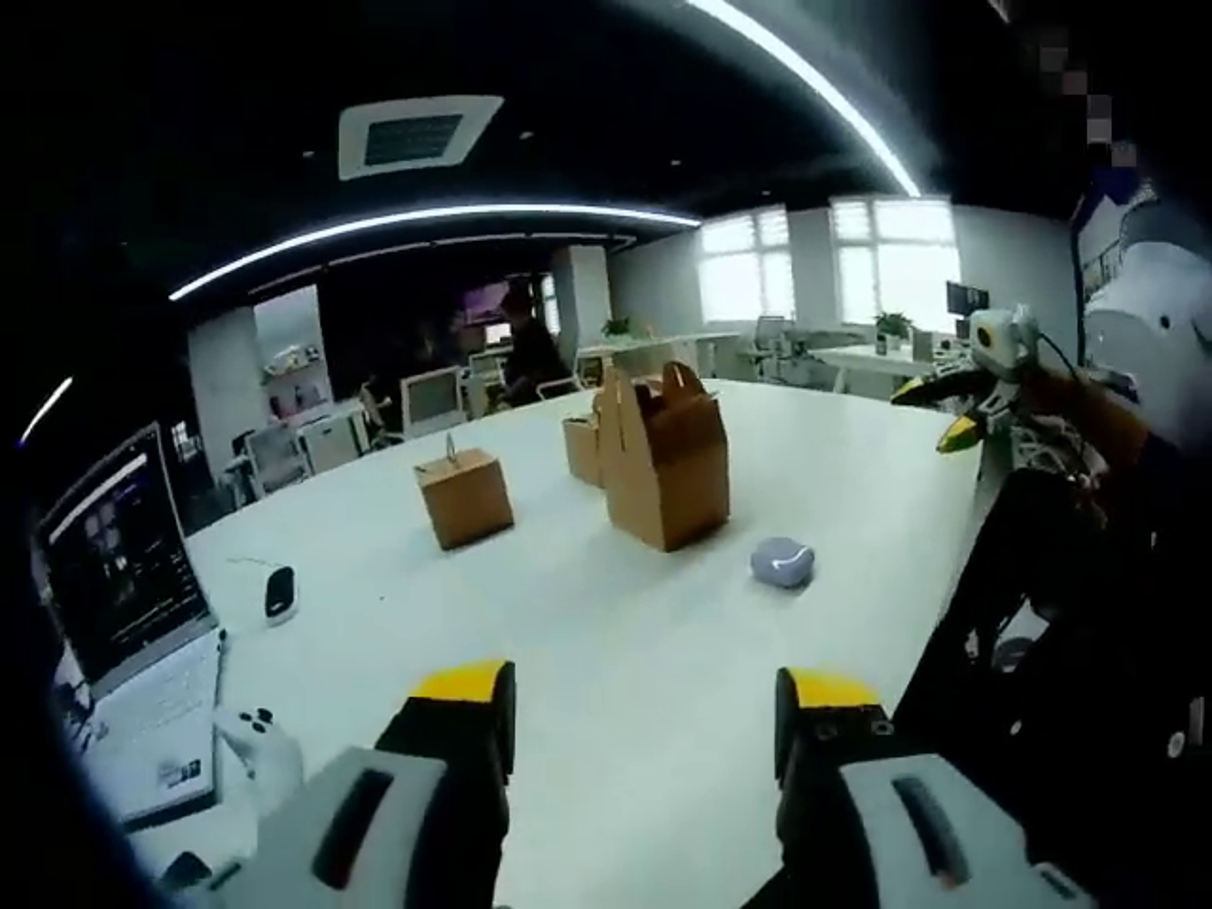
Question: Compared with 22 cm, is the brown paper box @ 663,445 wider?
Answer: no

Question: Which way must the small box @ 464,493 move to reach the brown paper box @ 663,445, left or right?
Answer: right

